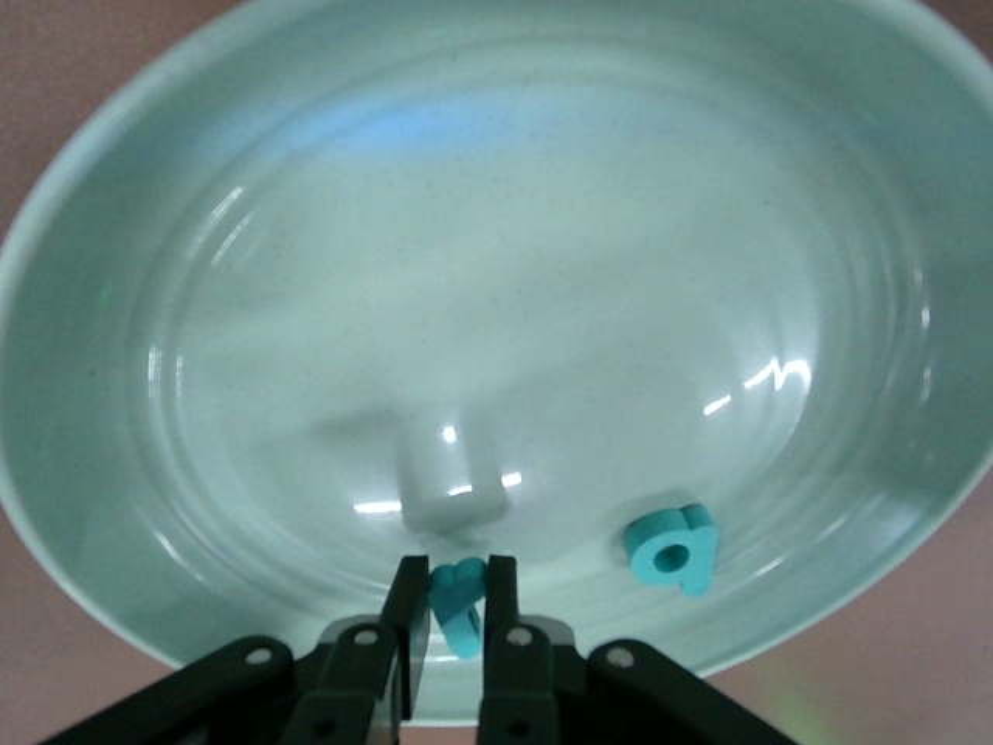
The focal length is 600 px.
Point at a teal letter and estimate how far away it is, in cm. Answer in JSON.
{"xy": [456, 596], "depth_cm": 14.7}
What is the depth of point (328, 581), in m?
0.162
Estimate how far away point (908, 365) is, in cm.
12.9
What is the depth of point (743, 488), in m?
0.160
